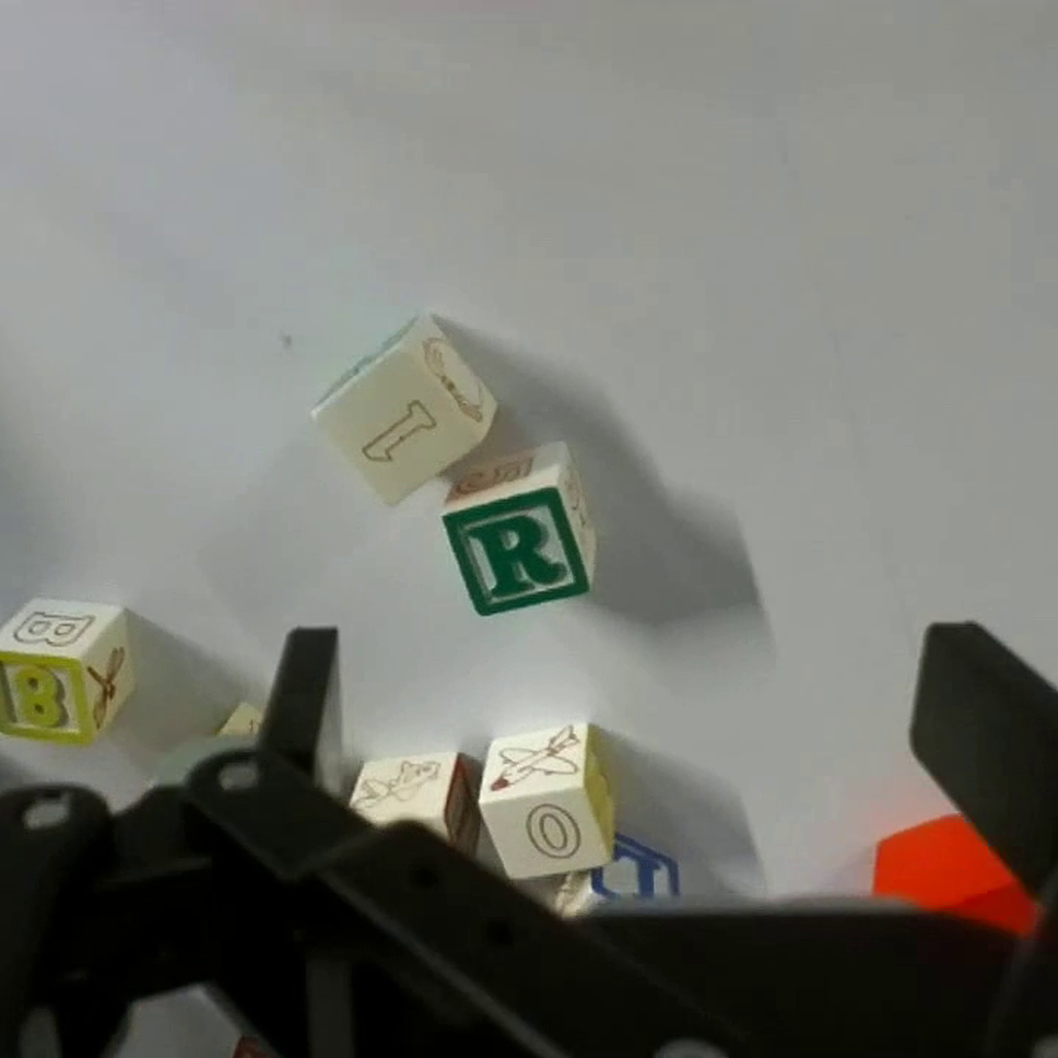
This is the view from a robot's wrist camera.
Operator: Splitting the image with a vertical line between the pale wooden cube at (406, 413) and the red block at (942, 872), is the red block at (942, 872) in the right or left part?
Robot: right
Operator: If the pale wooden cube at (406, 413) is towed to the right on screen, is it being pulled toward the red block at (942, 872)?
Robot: yes
